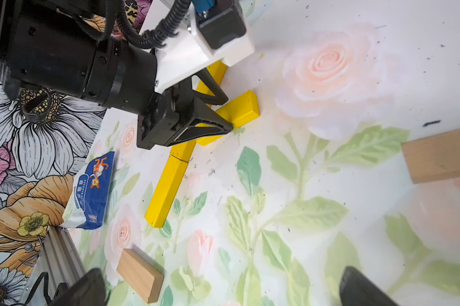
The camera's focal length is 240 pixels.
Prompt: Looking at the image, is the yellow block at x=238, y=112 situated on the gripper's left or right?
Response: Right

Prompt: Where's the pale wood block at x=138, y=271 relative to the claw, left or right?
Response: Left

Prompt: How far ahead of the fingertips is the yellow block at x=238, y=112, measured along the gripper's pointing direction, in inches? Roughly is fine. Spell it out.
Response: Eight inches

